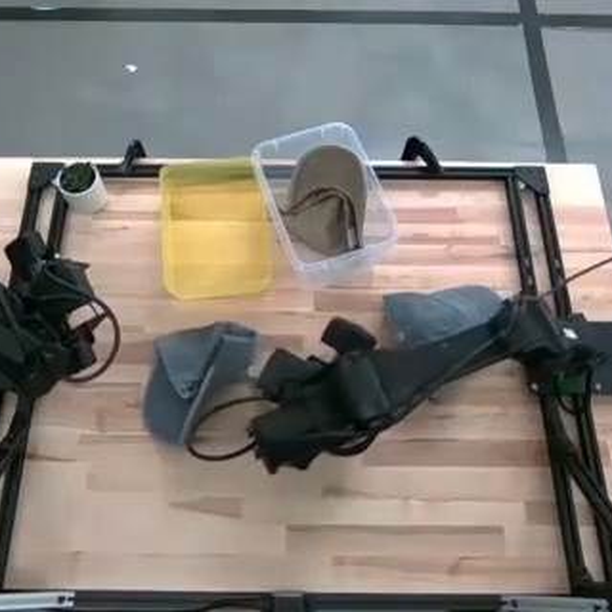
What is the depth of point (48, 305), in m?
0.69
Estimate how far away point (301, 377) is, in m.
0.71
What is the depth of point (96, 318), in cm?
78.6
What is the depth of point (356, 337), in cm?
74.9
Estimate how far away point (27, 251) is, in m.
0.73
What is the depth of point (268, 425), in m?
0.62
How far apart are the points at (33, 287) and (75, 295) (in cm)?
5.2
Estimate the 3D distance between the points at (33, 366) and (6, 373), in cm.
2.7
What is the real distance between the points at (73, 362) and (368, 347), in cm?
35.6
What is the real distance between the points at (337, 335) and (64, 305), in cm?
32.2
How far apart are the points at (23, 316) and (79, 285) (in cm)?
7.0
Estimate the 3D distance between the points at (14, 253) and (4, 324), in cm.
14.0
